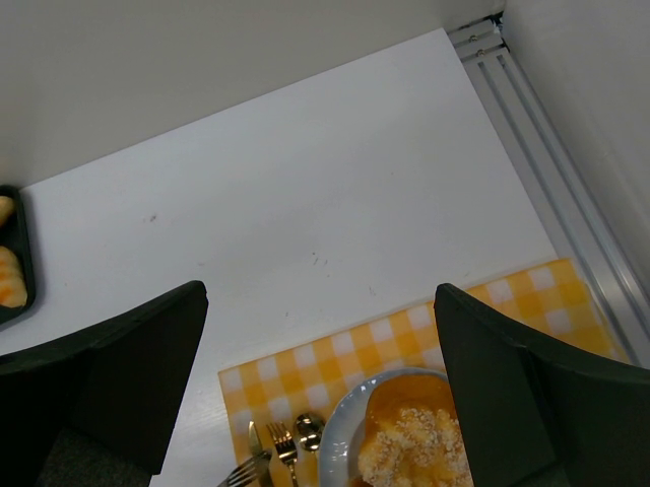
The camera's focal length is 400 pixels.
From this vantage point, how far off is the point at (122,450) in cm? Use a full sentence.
The point at (122,450) sits 9.5 cm from the camera.
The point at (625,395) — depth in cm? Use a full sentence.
The distance between the lens and the point at (625,395) is 4.9 cm.
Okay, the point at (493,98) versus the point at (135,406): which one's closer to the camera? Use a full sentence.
Between the point at (493,98) and the point at (135,406), the one that comes first in depth is the point at (135,406).
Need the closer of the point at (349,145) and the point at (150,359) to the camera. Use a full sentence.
Checking the point at (349,145) against the point at (150,359), the one with less depth is the point at (150,359).
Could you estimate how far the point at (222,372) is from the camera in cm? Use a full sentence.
The point at (222,372) appears at a camera distance of 51.5 cm.
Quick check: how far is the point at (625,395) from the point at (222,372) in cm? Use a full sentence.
The direct distance between the point at (625,395) and the point at (222,372) works out to 52.3 cm.
